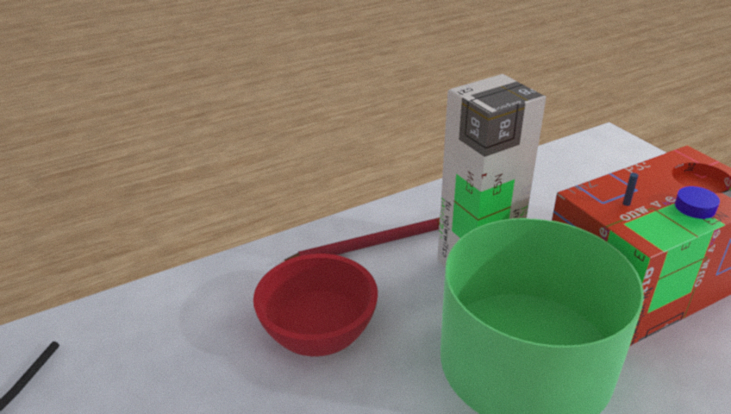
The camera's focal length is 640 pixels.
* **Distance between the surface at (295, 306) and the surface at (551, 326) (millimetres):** 176
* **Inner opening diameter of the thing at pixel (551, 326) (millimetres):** 109
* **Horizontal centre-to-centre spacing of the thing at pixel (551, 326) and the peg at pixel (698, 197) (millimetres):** 124
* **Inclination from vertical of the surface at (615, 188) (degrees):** 90
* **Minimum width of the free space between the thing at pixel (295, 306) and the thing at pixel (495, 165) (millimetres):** 67
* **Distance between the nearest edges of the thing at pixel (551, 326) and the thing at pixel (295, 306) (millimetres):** 44
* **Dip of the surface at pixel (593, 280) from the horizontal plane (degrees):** 90
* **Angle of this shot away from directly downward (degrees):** 55
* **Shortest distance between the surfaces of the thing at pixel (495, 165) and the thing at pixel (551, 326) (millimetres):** 14
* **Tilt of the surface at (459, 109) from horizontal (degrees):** 90
